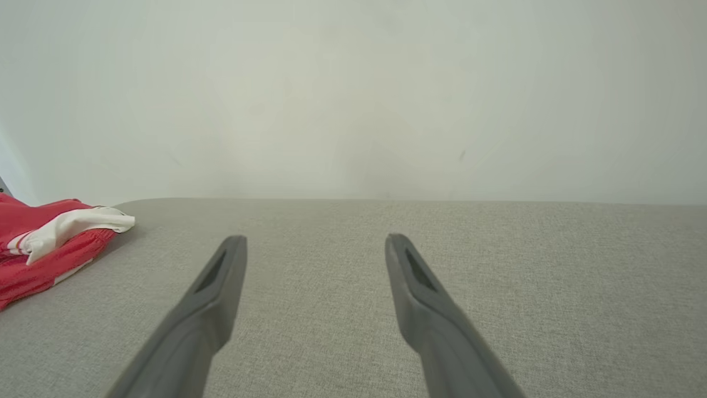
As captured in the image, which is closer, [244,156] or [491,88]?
[491,88]

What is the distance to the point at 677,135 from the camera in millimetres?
415

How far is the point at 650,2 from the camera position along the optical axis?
0.372 meters

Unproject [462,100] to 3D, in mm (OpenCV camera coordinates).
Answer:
(142, -128, 472)

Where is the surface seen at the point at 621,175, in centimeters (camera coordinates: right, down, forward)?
(33.2, -2.9, 45.2)

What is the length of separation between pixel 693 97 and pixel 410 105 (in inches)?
12.21

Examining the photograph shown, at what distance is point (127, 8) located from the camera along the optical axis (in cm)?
56.1

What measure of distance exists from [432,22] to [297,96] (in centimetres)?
21.6

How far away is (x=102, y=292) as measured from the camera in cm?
30.9

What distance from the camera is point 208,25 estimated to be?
0.532 meters

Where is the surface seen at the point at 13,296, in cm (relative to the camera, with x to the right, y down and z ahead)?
(-34.2, 9.8, 31.5)

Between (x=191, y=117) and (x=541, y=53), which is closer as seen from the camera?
(x=541, y=53)

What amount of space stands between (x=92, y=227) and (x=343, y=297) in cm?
30.3

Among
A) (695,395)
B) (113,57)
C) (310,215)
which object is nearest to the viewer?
(695,395)

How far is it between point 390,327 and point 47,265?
34.9 centimetres

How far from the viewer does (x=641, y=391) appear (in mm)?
173

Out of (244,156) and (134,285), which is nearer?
(134,285)

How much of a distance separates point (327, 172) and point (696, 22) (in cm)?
47.1

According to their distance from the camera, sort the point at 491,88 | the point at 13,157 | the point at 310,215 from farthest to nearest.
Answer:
the point at 13,157
the point at 491,88
the point at 310,215

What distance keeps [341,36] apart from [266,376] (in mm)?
430

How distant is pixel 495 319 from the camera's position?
0.731 ft

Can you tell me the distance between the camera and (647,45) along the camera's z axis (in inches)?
15.28

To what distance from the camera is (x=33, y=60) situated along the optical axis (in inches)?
26.92
